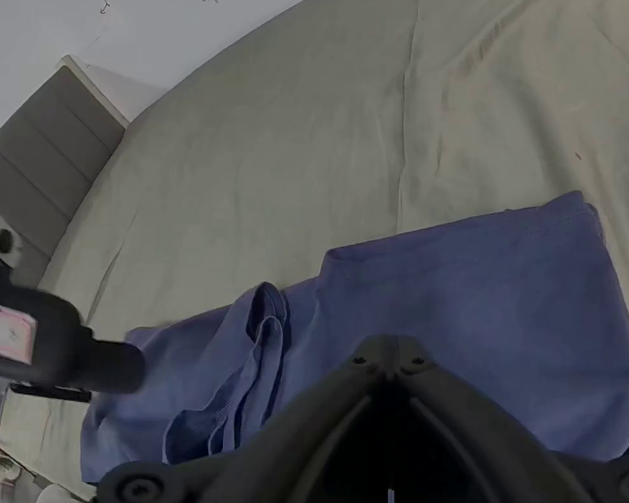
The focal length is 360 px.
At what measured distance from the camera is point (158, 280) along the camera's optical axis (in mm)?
413

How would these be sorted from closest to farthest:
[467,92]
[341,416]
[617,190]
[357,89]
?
[341,416], [617,190], [467,92], [357,89]

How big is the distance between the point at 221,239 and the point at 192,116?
47.8 cm

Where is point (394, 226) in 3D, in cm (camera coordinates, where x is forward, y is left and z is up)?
(25.4, -5.7, 1.7)

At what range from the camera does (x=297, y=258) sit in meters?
0.30

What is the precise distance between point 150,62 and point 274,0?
50.6 cm

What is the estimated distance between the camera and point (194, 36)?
3.400 feet

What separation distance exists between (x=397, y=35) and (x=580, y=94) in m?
0.30

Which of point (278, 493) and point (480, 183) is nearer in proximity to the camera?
point (278, 493)

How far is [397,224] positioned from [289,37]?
0.64m

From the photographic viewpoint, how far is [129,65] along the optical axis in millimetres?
1113

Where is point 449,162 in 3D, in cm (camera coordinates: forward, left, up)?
(25.5, -10.2, 6.6)

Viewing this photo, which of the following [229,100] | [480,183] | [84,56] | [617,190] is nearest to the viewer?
[617,190]

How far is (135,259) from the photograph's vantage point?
0.48 metres

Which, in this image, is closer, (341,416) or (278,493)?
(278,493)

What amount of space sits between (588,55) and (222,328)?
389 mm

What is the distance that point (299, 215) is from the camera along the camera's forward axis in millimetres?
325

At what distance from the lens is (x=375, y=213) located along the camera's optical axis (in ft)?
0.89

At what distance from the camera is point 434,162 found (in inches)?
10.35

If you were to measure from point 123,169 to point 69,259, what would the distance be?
10.26 inches

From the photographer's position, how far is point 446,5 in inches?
16.03

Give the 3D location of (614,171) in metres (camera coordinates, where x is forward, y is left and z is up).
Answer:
(0.170, -0.186, 0.044)

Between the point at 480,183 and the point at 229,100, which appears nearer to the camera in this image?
the point at 480,183
